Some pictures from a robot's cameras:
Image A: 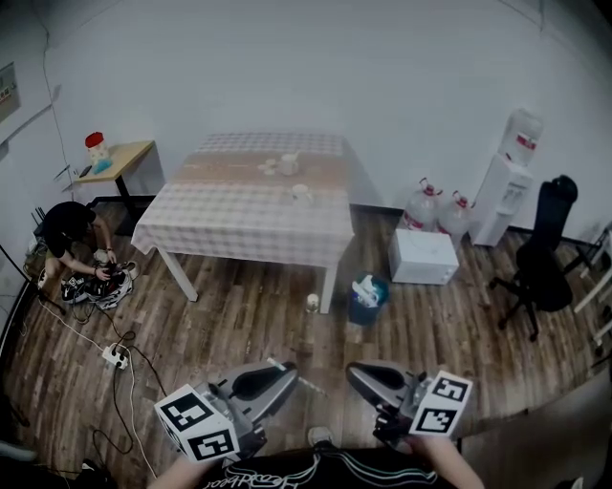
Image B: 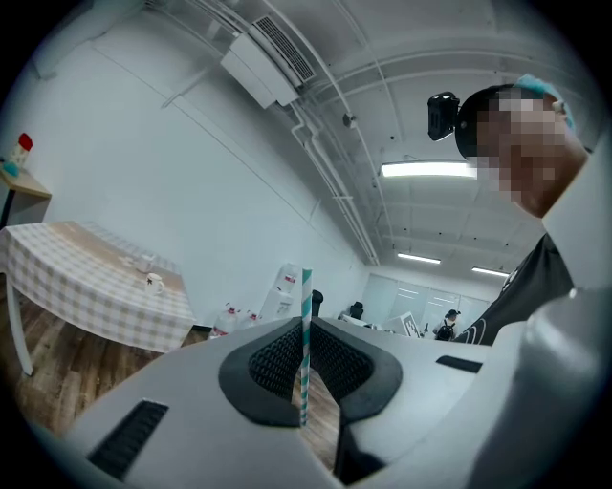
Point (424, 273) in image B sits 12.6 feet from the camera.
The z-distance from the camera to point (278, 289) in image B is 6.9 feet.
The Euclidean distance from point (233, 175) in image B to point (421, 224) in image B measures 14.5 feet.
